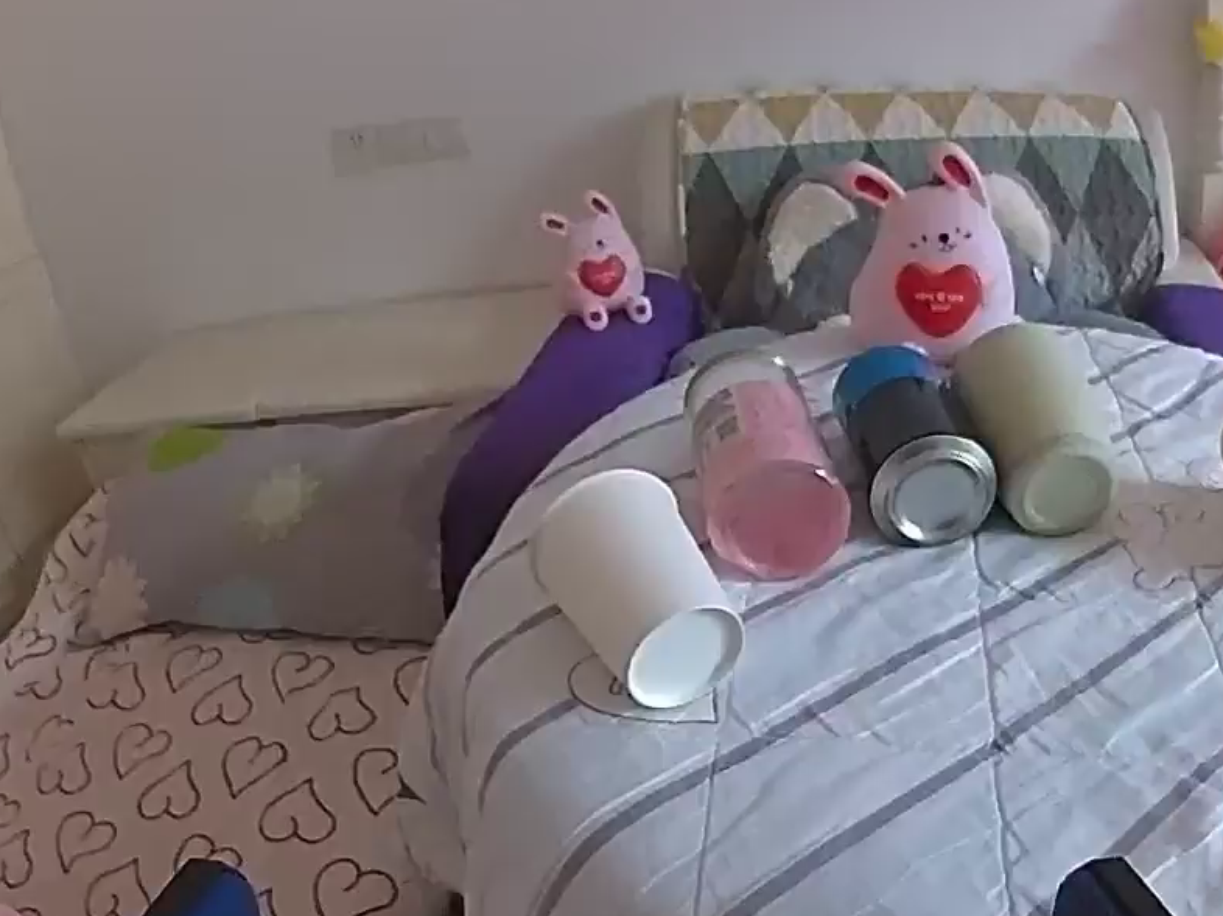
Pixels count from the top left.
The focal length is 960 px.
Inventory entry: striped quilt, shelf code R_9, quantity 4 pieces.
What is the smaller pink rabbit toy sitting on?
Something purple, like a cushion.
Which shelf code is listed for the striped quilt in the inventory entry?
The listed shelf code is R_9.
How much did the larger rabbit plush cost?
Can't tell from the photo.
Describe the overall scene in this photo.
A bed or similar soft surface is covered with a striped white and grey quilt, with several cup-like containers lying on their sides on top. Two pink rabbit toys holding red hearts sit behind them, near a diamond-patterned backrest. To the left are a grey pillow and a pale pink fabric printed with heart outlines.
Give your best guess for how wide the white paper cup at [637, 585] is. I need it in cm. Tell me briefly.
roughly 6.0 cm
